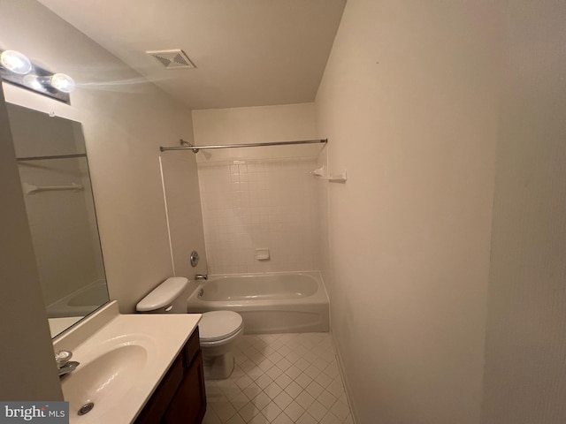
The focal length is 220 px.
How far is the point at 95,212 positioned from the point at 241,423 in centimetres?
156

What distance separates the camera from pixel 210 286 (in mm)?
2654

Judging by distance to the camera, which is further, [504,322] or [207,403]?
[207,403]

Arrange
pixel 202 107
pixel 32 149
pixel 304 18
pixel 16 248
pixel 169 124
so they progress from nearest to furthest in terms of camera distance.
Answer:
pixel 16 248, pixel 32 149, pixel 304 18, pixel 169 124, pixel 202 107

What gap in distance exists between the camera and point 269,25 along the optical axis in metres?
1.23

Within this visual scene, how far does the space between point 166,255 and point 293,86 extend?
74.0 inches

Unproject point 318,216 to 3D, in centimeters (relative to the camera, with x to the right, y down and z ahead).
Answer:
(43, 6, 268)

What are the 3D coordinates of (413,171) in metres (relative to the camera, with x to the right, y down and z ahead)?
(0.36, -0.11, 0.62)

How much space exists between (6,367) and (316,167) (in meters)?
2.55

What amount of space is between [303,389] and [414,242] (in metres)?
1.59

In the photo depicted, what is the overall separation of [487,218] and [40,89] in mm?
1613

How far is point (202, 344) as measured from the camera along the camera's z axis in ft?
5.36

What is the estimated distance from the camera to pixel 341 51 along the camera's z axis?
1243 millimetres

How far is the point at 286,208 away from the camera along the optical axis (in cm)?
273

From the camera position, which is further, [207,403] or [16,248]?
[207,403]

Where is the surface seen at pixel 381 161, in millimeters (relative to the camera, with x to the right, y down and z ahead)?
(360, -186, 817)

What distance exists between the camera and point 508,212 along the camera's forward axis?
12.2 inches

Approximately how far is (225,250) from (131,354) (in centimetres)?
173

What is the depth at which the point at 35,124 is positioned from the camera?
0.97m

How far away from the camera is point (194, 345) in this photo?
123 centimetres

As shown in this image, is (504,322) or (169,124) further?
(169,124)

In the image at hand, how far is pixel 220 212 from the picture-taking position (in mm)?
2768

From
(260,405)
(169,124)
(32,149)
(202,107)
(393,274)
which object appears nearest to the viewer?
(393,274)
